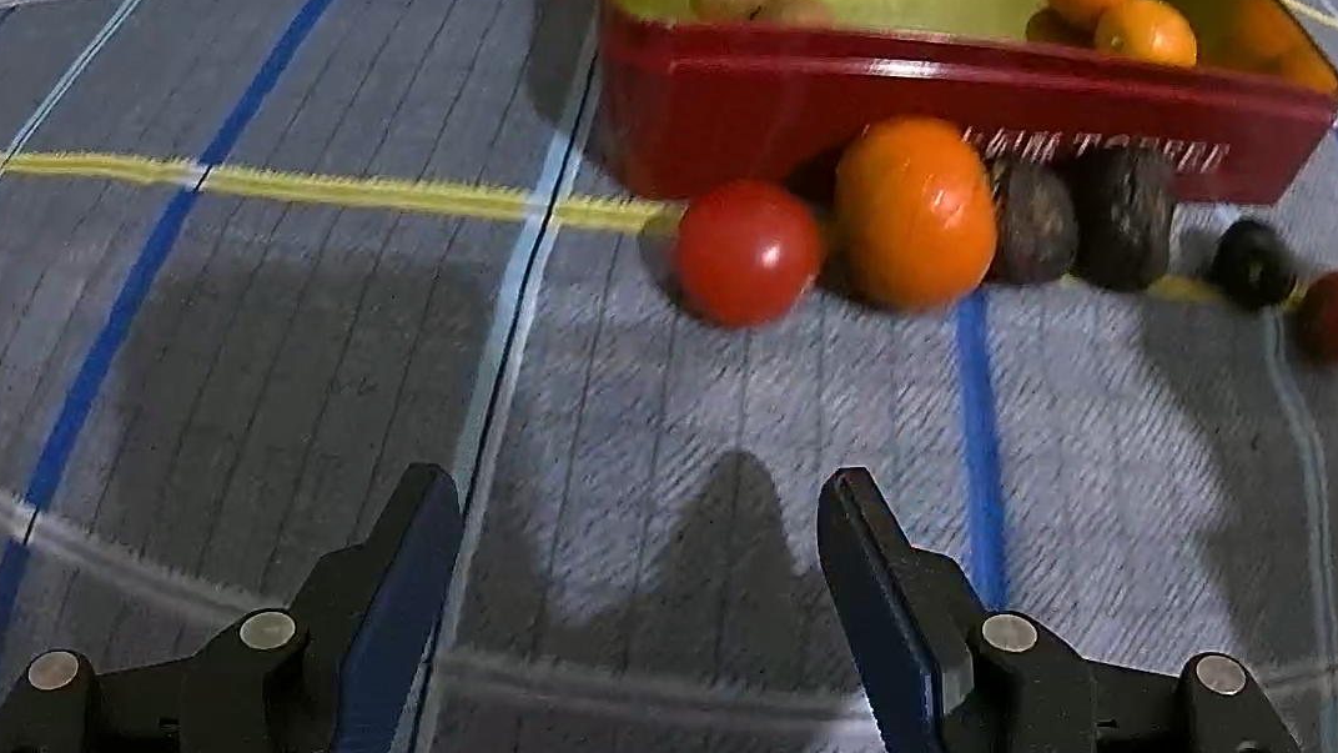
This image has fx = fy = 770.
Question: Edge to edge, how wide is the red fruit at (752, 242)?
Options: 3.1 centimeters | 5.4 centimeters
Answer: 3.1 centimeters

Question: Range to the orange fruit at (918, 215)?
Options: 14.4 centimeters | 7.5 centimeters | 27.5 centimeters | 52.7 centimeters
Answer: 14.4 centimeters

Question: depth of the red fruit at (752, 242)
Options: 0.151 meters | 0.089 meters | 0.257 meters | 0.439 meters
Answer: 0.151 meters

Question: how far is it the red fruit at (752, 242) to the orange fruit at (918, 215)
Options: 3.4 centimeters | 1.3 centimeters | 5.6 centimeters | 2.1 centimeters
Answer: 3.4 centimeters

